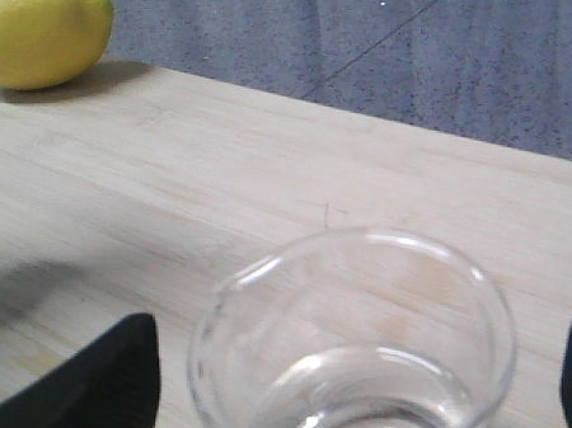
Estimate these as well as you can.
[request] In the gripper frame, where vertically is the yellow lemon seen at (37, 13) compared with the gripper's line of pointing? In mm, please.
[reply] 43 up
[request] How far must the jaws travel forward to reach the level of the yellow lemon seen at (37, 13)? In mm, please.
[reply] 205
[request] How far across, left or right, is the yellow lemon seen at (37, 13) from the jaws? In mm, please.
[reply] 153 left
